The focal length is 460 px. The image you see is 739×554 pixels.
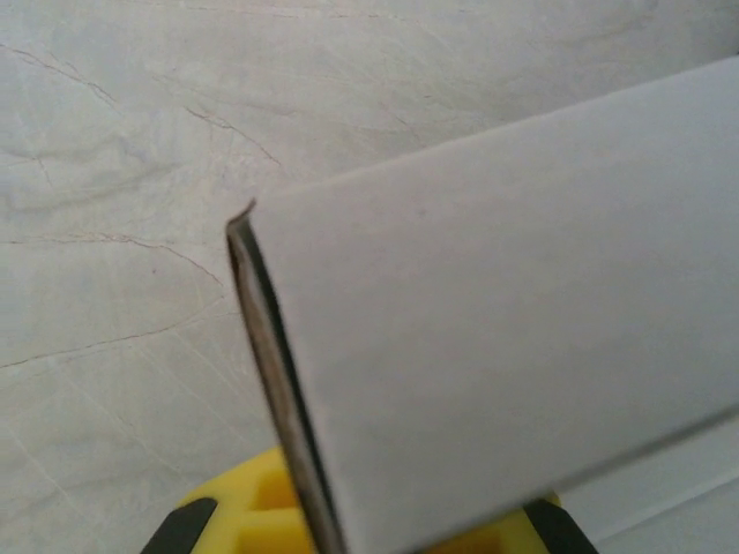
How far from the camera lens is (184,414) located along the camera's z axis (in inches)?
5.74

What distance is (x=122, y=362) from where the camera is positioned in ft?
0.500

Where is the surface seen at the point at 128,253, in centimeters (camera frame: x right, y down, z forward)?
(-8.7, -0.9, 16.8)

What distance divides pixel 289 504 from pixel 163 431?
3.52 inches

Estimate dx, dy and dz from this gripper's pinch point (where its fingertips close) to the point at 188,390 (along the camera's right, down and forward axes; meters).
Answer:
(-0.058, 0.002, 0.056)

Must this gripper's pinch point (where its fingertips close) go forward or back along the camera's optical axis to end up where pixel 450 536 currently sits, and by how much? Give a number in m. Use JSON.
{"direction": "back", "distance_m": 0.034}

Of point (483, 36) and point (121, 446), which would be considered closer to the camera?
point (121, 446)

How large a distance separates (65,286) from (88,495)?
7.2 centimetres

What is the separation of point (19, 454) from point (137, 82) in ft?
0.505

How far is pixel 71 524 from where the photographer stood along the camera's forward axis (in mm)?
134

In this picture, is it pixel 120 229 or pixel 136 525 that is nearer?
pixel 136 525

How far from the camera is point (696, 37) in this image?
0.212m

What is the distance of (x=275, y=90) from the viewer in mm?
198

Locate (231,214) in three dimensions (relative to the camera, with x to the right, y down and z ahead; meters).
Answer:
(-0.051, -0.025, 0.174)

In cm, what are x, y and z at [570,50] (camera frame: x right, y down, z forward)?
(9.7, -10.6, 20.9)

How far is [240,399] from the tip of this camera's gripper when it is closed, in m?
0.069

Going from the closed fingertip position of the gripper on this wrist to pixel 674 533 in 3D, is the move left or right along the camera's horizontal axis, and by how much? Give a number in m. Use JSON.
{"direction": "right", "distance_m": 0.092}

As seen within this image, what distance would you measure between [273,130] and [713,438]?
0.193 meters

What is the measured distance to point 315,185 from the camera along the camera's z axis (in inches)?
7.02

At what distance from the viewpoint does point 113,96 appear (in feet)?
0.644

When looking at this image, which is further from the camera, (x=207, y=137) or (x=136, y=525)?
(x=207, y=137)

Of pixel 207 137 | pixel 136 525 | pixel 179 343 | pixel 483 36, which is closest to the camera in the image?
pixel 136 525

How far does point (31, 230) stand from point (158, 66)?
0.091 metres

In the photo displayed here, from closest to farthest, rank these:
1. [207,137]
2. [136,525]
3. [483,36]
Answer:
[136,525]
[207,137]
[483,36]

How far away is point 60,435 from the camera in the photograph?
0.470ft

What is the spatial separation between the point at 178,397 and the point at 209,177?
8.6cm

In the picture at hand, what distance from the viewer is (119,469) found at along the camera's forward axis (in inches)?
5.49
